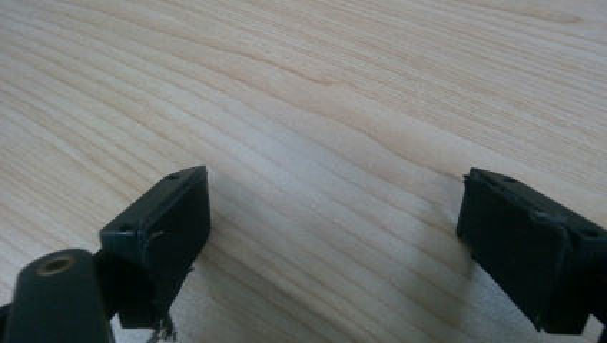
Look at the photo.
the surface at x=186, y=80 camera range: 14.6 centimeters
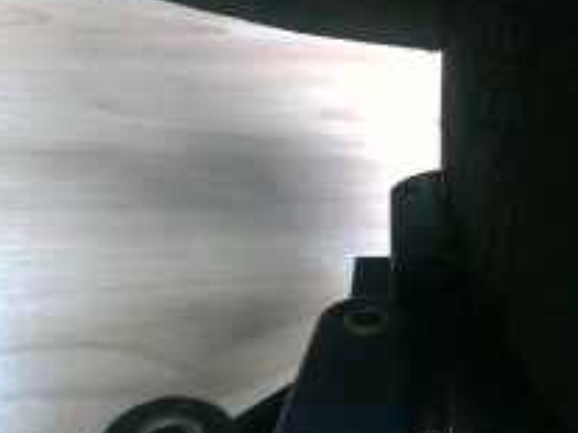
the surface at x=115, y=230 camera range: 21.0 centimeters
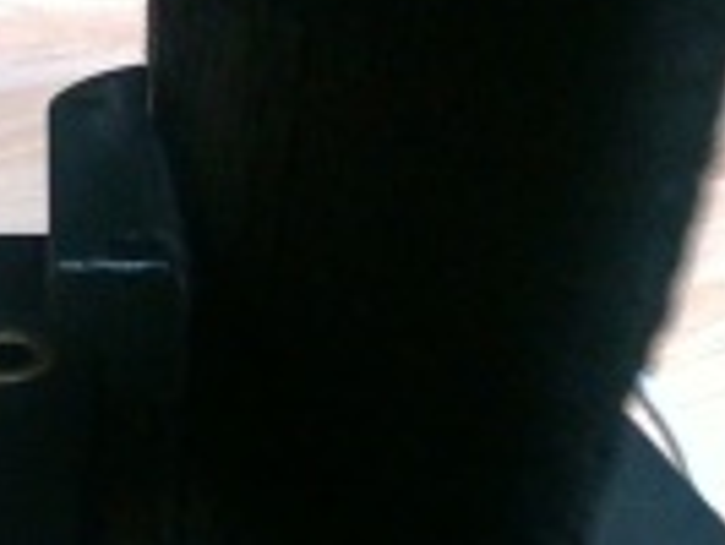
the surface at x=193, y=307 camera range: 8.2 centimeters
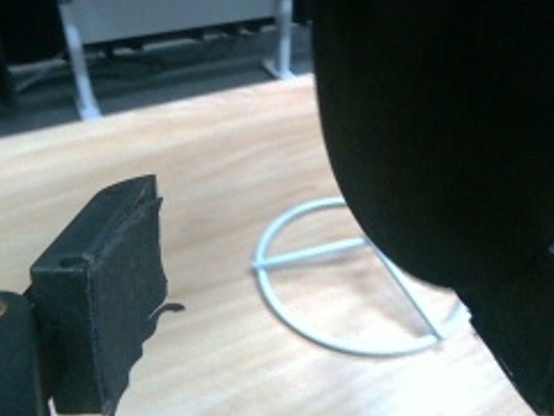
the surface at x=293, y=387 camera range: 25.7 centimeters
